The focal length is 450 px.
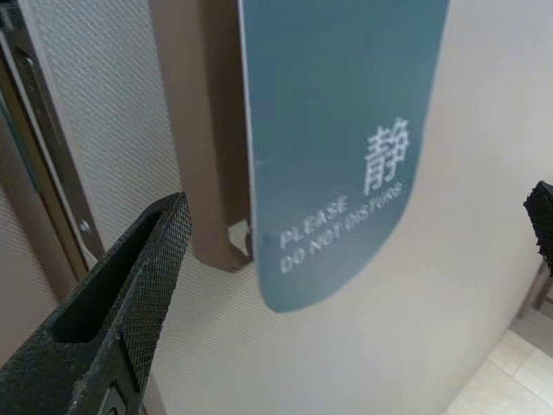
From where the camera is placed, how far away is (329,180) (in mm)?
144

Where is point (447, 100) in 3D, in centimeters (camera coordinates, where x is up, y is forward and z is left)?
(7.6, 31.0, -12.0)

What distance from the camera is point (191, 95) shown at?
152mm

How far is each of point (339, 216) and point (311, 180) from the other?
26 mm

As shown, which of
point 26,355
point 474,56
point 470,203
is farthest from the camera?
point 470,203

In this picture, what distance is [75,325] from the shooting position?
85 millimetres

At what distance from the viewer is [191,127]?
0.160 m

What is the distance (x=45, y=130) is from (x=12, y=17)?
35mm

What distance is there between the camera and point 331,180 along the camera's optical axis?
144 mm

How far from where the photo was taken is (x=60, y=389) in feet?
0.228

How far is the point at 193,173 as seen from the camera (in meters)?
0.173

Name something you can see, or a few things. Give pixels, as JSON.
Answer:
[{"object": "sign", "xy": [333, 126]}]

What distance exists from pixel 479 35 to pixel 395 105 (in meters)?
0.197

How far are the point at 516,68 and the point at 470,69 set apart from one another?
89 mm

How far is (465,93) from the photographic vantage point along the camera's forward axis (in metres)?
0.325

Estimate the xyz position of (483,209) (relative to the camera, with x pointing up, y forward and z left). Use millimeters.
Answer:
(-2, 482, -229)

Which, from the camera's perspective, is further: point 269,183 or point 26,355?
point 269,183

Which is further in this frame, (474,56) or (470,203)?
(470,203)
